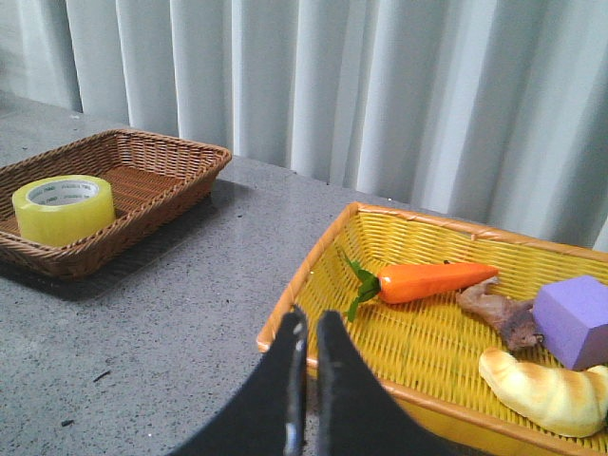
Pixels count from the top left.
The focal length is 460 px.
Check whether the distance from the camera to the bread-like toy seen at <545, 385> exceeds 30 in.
No
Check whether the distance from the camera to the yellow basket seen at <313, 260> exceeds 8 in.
Yes
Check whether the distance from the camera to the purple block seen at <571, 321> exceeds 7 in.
Yes
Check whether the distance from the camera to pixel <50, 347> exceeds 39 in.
No
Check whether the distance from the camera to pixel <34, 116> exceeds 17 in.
Yes
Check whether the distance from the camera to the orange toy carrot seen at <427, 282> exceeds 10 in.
Yes
